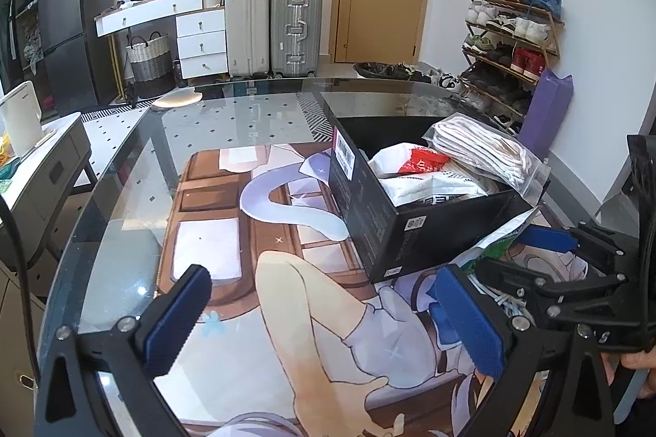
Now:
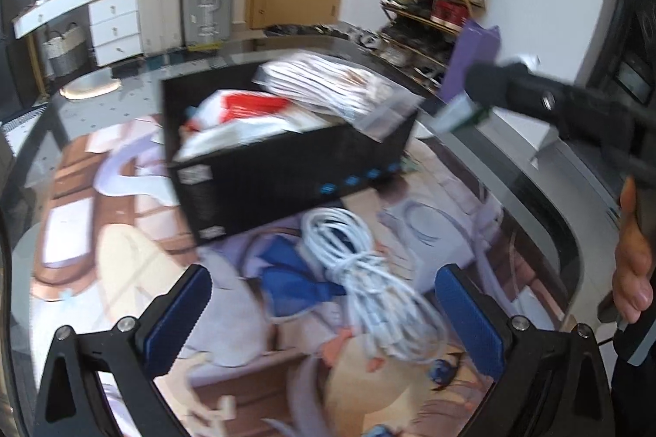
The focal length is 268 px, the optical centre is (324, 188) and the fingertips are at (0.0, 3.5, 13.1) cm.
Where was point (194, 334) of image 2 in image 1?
[372, 360]
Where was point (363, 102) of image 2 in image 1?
[520, 172]
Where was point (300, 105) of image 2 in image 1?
[463, 165]
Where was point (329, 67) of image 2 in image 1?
[486, 134]
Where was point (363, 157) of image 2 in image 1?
[509, 216]
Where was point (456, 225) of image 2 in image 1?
[558, 275]
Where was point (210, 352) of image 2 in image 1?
[387, 377]
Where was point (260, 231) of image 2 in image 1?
[426, 273]
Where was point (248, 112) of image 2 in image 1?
[426, 167]
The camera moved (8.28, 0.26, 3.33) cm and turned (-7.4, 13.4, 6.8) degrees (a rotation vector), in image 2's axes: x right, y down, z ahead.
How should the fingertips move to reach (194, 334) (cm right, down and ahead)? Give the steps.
Same point in image 1: (372, 360)
Lens distortion: too large to triangulate
Estimated depth ≈ 12.5 cm
Right of the camera ≈ -7.5 cm
Down from the camera ≈ 8.4 cm
From the fingertips = (right, down, depth) - fingertips = (-7.5, 8.4, 12.5) - (0.0, 3.5, 13.1) = (-7.5, 4.9, -0.6) cm
Between the fingers? no
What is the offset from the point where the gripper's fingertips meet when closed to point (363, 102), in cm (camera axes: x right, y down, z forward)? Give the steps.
Same point in image 1: (520, 172)
Lens distortion: too large to triangulate
Estimated depth ≈ 16.5 cm
Right of the camera ≈ 2.5 cm
Down from the camera ≈ -5.5 cm
From the fingertips = (right, down, depth) - fingertips = (2.5, -5.5, 16.5) - (0.0, 3.5, 13.1) = (2.5, -9.0, 3.4) cm
Between the fingers? no
